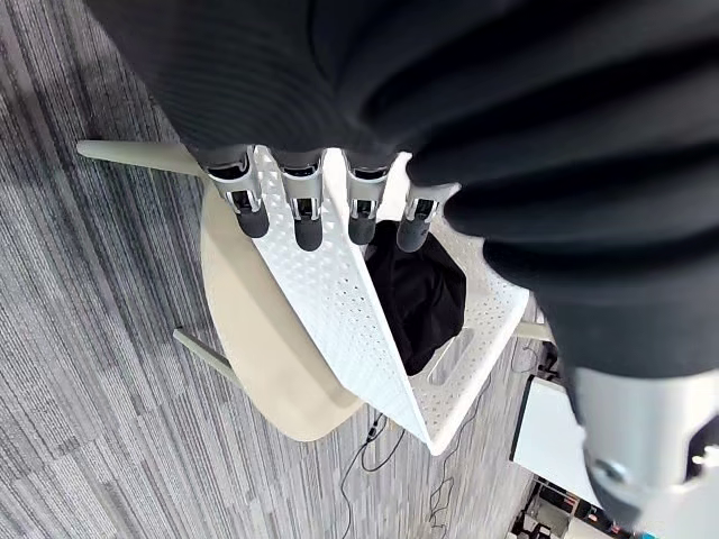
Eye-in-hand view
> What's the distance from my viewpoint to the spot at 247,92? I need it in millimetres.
Somewhere near 71 mm.
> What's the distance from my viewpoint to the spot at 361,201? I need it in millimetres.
Somewhere near 147 mm.
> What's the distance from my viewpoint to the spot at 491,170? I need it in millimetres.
Somewhere near 64 mm.
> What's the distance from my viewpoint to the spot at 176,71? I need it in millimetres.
Somewhere near 69 mm.
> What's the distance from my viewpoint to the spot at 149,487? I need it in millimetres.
Somewhere near 791 mm.
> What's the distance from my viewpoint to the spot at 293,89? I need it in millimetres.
Somewhere near 69 mm.
